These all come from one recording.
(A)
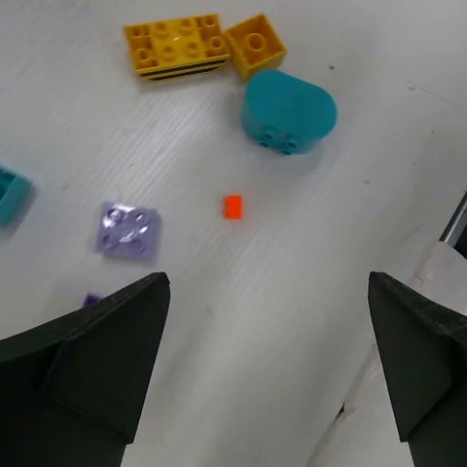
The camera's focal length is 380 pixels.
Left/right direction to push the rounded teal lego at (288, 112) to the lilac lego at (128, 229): left.
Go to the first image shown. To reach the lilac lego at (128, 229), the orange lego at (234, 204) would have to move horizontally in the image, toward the left.
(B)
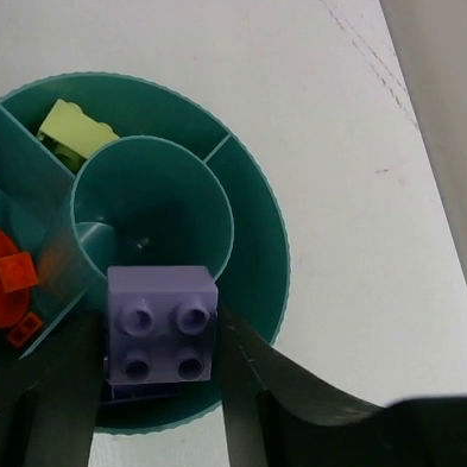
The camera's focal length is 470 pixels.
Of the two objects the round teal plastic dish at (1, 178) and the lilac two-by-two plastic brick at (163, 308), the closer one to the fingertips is the lilac two-by-two plastic brick.
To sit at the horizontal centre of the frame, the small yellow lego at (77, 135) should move right.
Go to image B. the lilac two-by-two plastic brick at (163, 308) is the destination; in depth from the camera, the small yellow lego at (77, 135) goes closer
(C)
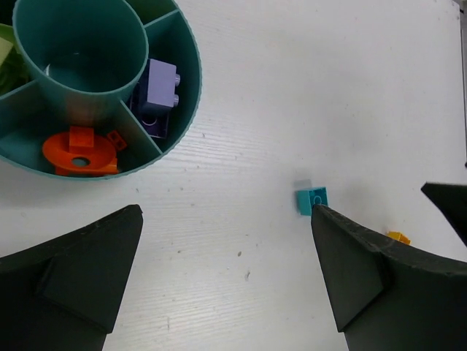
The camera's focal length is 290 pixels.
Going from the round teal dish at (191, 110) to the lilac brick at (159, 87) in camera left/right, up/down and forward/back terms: 23 mm left, 16 mm up and 1 mm back.
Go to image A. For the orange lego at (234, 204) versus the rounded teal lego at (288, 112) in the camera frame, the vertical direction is down.
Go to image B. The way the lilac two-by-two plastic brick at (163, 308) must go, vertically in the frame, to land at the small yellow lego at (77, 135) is up.
